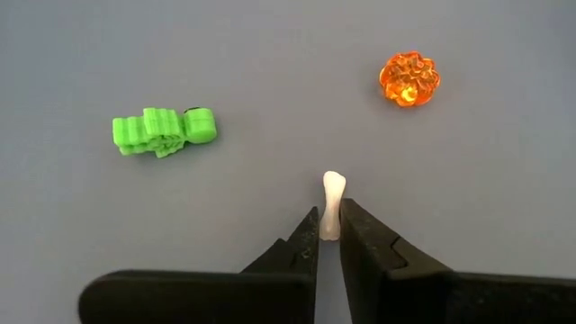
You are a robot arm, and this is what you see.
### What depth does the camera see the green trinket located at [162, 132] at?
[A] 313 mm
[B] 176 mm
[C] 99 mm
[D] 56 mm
[C] 99 mm

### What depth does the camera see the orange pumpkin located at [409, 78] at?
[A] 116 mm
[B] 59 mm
[A] 116 mm

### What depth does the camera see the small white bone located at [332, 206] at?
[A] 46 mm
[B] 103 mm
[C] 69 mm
[B] 103 mm

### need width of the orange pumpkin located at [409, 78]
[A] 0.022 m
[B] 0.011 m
[A] 0.022 m

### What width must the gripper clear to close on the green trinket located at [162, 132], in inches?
0.7 in

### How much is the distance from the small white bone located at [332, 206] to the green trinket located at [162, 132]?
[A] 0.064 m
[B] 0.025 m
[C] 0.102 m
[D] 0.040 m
[A] 0.064 m

